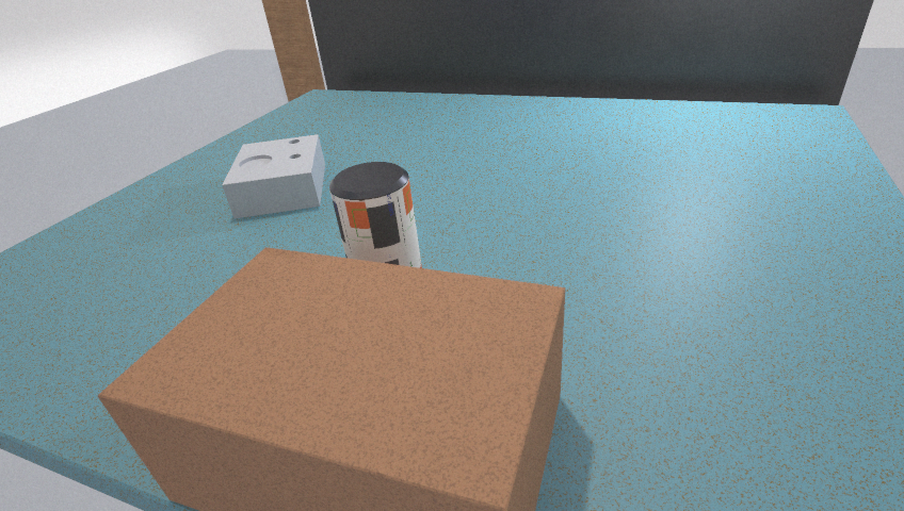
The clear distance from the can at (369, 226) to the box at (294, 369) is 5.1 centimetres.
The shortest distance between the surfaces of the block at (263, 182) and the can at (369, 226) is 18.7 centimetres.
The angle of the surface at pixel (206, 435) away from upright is 0 deg.
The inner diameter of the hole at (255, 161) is 4.3 centimetres.
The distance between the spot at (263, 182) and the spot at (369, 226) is 27.8 centimetres.
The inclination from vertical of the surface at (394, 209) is 0 deg.
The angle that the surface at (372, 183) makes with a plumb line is 90 deg.
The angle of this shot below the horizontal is 34 deg.
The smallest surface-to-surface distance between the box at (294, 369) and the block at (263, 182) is 25.7 centimetres.
